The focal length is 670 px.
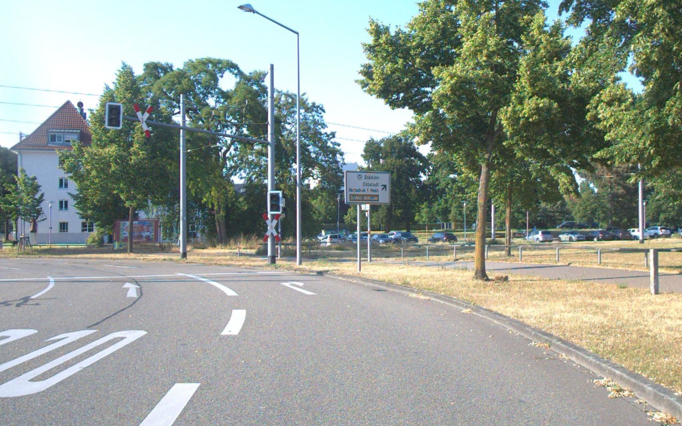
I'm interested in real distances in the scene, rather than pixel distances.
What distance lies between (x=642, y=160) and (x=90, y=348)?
30.8ft

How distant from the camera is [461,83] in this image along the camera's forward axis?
54.5 feet

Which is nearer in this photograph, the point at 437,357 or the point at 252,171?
the point at 437,357

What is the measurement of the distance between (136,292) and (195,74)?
108 feet

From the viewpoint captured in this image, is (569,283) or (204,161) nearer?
(569,283)

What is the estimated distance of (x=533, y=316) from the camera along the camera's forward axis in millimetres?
10619

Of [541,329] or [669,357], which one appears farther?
[541,329]

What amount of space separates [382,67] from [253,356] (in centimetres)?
1167

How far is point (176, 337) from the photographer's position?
954 centimetres

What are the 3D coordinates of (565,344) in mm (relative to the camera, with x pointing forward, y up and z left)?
(8238, -1567, -2794)

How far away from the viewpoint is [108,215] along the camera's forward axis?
54.0 meters

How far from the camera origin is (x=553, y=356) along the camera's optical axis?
7.94 metres

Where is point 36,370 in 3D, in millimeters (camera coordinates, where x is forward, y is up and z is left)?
(7268, -1623, 3301)

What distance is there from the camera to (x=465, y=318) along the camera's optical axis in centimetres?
1140

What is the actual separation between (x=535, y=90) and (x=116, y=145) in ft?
109

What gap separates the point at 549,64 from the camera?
1580 centimetres

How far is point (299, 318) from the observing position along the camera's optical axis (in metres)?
11.5

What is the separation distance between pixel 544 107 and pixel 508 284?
447 centimetres

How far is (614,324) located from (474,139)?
38.2ft

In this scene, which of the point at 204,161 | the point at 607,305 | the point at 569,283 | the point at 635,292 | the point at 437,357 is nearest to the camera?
the point at 437,357

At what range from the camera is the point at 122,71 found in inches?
1655

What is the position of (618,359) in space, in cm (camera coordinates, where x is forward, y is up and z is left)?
(711, -151, -298)

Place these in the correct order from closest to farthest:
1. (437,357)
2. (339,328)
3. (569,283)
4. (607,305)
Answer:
(437,357)
(339,328)
(607,305)
(569,283)
